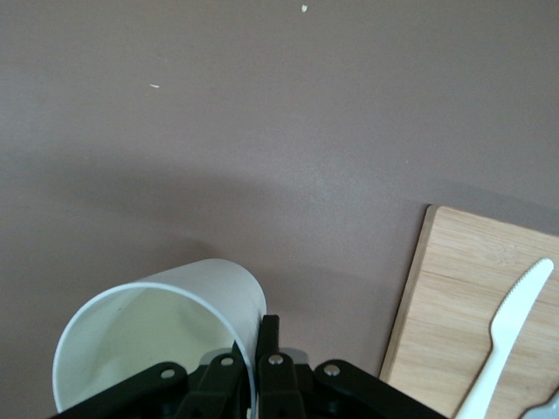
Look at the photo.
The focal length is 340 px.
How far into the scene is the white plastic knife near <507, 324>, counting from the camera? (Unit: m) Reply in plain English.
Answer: 0.254 m from the camera.
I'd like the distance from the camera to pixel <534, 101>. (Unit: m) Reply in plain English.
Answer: Roughly 0.266 m from the viewpoint.
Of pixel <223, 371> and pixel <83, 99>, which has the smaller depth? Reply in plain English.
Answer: Pixel <223, 371> is nearer the lens.
